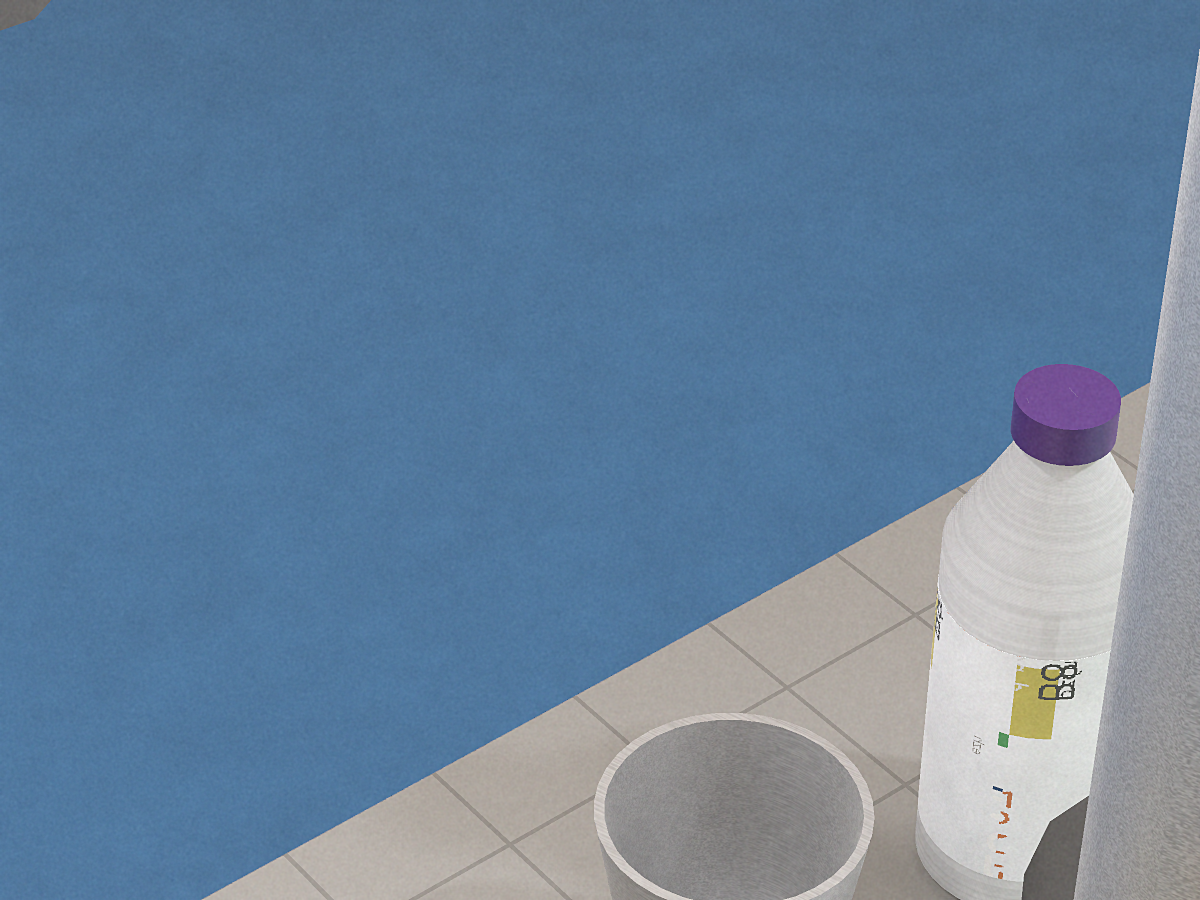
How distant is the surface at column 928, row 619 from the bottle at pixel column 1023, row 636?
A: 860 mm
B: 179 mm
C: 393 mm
B: 179 mm
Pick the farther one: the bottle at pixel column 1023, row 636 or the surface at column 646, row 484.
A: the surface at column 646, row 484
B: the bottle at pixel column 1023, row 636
A: the surface at column 646, row 484
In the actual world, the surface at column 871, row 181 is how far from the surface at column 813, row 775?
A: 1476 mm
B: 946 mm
A: 1476 mm
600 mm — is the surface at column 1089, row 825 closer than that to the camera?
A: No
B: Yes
A: No
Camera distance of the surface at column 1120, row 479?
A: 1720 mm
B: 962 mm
B: 962 mm
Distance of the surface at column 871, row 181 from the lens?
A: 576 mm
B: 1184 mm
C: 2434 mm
C: 2434 mm
